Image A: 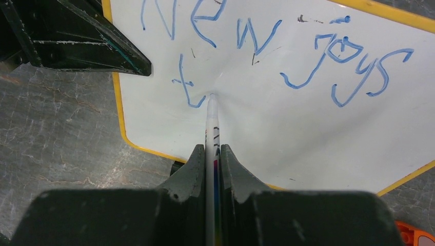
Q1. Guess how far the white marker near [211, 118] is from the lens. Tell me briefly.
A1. Close to 16.1 centimetres.

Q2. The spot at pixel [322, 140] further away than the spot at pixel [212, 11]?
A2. yes

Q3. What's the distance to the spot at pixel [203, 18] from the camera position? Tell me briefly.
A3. 14.4 centimetres.

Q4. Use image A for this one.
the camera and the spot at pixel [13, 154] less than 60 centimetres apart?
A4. yes

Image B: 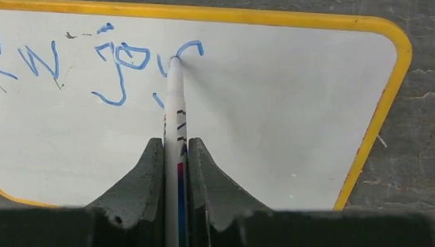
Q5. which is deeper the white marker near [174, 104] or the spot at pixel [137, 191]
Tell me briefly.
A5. My answer is the white marker near [174, 104].

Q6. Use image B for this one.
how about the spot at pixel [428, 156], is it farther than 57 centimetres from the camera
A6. no

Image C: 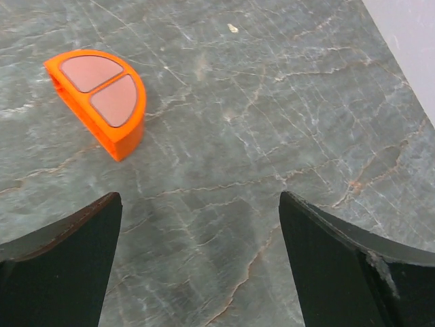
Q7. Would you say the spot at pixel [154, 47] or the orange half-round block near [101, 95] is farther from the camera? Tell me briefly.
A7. The spot at pixel [154, 47] is deeper.

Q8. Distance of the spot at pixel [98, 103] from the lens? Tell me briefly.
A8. Close to 15.9 centimetres.

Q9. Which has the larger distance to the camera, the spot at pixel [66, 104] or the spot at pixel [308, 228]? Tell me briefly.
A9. The spot at pixel [66, 104] is deeper.

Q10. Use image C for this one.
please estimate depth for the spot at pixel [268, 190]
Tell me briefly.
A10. Roughly 20.1 centimetres from the viewpoint.

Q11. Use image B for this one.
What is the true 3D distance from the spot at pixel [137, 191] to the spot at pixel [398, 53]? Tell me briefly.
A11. Just about 13.7 centimetres.

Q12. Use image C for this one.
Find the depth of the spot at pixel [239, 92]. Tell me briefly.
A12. 22.3 centimetres from the camera.

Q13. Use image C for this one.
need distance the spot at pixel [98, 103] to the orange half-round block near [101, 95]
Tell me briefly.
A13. About 0.5 centimetres apart.

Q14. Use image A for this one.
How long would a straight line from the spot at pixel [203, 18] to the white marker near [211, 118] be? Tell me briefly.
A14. It comes to 6.7 centimetres.

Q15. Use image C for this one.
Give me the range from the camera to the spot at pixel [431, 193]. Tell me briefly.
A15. Somewhere near 23.3 centimetres.

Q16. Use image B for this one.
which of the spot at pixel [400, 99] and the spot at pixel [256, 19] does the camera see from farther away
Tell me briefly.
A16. It's the spot at pixel [400, 99].

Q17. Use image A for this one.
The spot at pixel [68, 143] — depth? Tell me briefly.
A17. It's about 28.4 centimetres away.

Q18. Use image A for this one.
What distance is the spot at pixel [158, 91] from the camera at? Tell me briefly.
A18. Around 19.6 centimetres.

